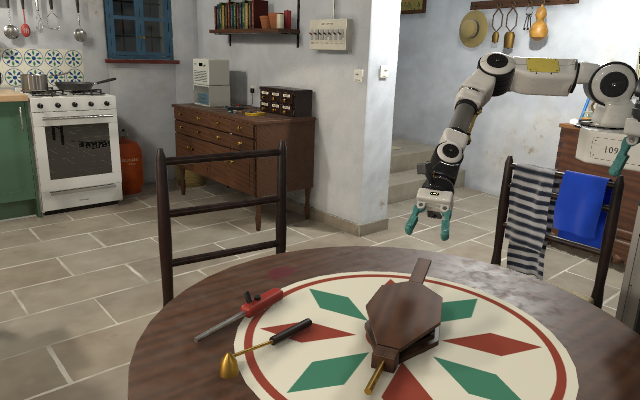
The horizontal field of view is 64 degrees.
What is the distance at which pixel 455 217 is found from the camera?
422.2 cm

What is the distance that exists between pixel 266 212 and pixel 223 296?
311.1 centimetres

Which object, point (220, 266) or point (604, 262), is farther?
point (220, 266)

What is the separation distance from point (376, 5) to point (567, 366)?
2874 mm

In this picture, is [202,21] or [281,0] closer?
[281,0]

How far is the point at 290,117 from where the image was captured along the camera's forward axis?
375.8 cm

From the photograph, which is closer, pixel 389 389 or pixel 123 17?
pixel 389 389

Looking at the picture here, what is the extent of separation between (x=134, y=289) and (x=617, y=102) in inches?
95.35

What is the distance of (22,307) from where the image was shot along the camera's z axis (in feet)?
8.40

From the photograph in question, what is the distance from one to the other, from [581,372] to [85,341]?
207.4 cm

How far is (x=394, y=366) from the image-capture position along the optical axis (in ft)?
2.76

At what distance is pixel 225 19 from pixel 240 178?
144.8 cm

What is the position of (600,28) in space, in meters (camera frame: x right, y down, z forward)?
(2.130, -1.302, 3.924)

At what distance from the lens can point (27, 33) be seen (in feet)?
13.14

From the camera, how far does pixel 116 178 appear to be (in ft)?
13.64

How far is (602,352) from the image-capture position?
92.6cm

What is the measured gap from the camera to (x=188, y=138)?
14.005 ft

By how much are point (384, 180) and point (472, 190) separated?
1695mm

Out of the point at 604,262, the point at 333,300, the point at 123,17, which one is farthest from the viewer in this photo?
the point at 123,17

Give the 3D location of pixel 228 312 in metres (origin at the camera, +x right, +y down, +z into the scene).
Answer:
(-0.181, 0.223, 1.024)

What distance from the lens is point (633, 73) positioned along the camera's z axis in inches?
47.55

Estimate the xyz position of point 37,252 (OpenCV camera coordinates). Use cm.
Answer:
(-177.1, 32.9, 323.9)

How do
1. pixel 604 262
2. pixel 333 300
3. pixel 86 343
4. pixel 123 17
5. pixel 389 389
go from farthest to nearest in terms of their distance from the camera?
1. pixel 123 17
2. pixel 86 343
3. pixel 604 262
4. pixel 333 300
5. pixel 389 389
